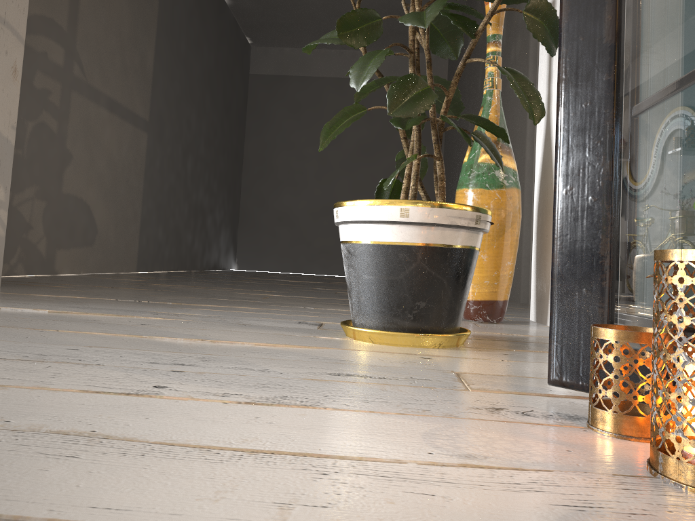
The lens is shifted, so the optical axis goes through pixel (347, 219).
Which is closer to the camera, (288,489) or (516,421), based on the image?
(288,489)

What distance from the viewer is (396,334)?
1.21 m

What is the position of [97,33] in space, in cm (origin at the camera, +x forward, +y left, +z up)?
(378, 158, 117)

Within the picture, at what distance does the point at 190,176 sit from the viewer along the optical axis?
5.78m

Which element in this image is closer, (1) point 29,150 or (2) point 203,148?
(1) point 29,150

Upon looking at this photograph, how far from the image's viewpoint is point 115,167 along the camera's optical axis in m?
4.14

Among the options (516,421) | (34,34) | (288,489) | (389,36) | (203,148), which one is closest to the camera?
(288,489)

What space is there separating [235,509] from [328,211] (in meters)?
7.47

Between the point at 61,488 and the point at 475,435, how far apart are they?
370mm

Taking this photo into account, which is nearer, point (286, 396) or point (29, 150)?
point (286, 396)

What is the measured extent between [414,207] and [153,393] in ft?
2.17

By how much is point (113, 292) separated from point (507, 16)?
3150 millimetres

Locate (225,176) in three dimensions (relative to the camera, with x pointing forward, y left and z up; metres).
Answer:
(7.10, 1.44, 0.51)

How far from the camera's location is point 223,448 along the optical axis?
1.67ft

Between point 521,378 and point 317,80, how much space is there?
7.38 metres

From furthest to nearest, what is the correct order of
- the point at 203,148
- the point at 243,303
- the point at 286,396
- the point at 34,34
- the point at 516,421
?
the point at 203,148
the point at 34,34
the point at 243,303
the point at 286,396
the point at 516,421

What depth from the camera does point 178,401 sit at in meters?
0.65

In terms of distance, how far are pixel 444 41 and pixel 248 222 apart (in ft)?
21.3

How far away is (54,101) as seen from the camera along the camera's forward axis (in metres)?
3.33

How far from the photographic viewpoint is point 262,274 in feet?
20.5

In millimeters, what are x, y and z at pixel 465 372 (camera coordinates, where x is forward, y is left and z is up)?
(973, -192, -247)

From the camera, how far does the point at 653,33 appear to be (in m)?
0.77

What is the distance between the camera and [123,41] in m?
4.16
